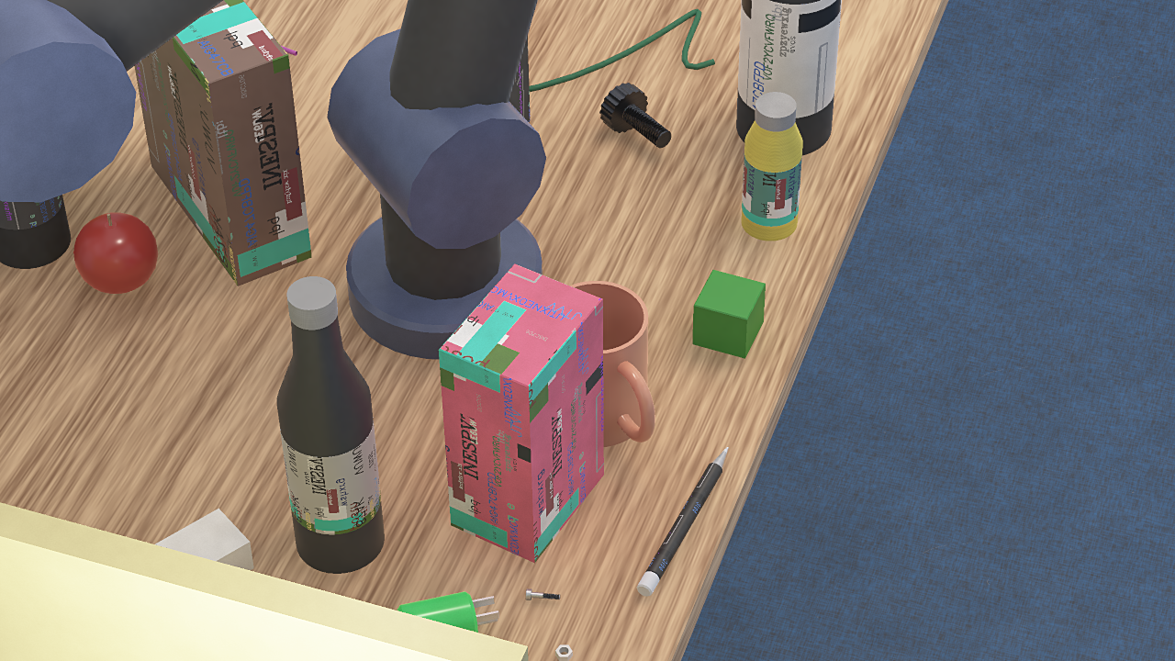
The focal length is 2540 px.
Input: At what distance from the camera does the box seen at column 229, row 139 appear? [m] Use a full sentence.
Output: In camera coordinates, the box seen at column 229, row 139 has a depth of 1.80 metres.
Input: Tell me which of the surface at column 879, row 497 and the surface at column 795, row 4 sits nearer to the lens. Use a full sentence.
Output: In the comparison between the surface at column 879, row 497 and the surface at column 795, row 4, the closer to the camera is the surface at column 795, row 4.
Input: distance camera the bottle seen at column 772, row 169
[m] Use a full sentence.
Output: The bottle seen at column 772, row 169 has a depth from the camera of 1.87 metres.
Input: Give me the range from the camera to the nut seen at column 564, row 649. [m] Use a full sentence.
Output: The depth of the nut seen at column 564, row 649 is 1.64 metres.
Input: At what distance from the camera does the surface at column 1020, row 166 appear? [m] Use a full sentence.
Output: From the viewpoint of this photo, the surface at column 1020, row 166 is 3.25 metres away.
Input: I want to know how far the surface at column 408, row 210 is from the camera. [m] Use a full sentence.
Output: The surface at column 408, row 210 is at a depth of 1.72 metres.
